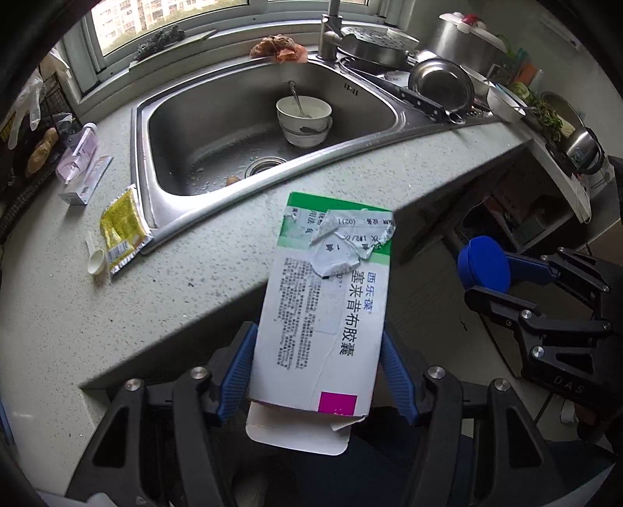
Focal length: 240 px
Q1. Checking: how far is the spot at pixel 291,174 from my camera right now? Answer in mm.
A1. Approximately 238 mm.

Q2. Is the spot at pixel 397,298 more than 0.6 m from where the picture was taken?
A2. yep

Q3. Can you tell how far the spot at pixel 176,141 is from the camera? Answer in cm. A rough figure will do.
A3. I'd say 41 cm.

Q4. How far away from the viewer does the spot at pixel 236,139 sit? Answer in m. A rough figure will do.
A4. Roughly 0.52 m from the viewpoint.

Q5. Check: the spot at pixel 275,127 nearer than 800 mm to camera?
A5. yep

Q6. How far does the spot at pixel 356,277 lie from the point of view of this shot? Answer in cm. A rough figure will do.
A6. It's roughly 11 cm from the lens.

